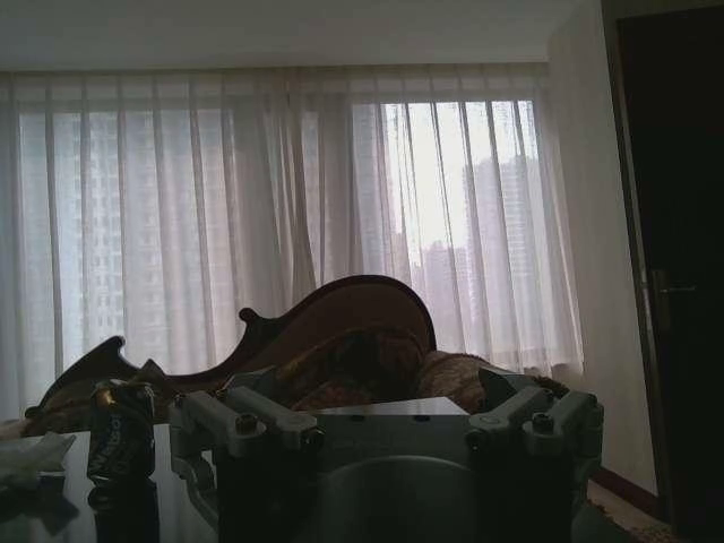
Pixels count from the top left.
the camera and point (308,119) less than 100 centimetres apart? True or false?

false

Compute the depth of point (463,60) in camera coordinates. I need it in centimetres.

249.2 centimetres

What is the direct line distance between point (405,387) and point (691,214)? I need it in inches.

49.4 inches

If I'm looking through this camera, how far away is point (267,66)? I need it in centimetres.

242.0 centimetres

